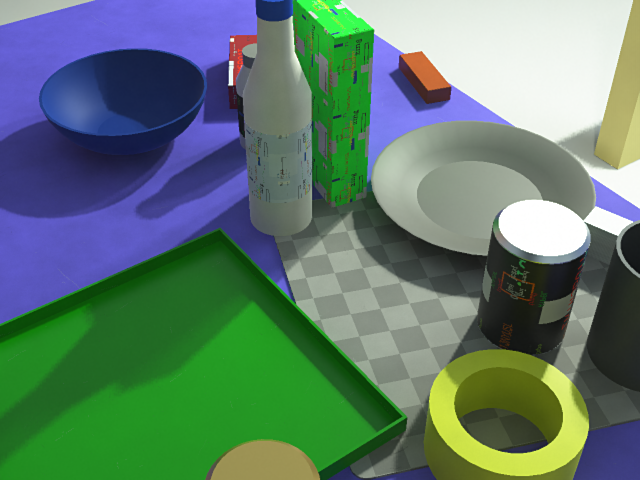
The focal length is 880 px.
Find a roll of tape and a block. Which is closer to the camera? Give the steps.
Roll of tape: at (513, 393), depth ≈ 66.2 cm
Block: at (424, 77), depth ≈ 102.0 cm
Comparison: 66.2 < 102.0
Answer: roll of tape
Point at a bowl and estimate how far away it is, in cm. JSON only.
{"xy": [124, 99], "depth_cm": 99.7}
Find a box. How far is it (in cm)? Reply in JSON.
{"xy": [336, 94], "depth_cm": 77.8}
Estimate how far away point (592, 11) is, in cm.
319.1
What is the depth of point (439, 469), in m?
0.62
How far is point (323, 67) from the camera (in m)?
0.78
